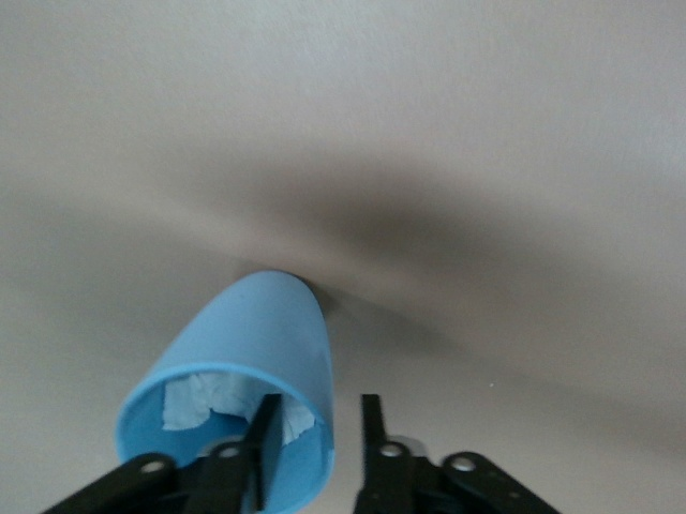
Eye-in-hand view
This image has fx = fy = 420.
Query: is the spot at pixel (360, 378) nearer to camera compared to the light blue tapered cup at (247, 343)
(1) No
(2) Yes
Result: 1
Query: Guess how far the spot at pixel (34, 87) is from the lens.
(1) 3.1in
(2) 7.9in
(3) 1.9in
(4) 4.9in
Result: 2
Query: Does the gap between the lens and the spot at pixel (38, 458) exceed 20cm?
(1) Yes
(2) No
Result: 1
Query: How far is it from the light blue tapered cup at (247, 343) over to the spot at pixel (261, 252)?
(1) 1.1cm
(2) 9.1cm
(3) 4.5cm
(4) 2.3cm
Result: 2
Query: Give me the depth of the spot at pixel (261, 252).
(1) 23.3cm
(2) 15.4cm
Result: 1
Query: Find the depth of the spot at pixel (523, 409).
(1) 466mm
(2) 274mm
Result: 2
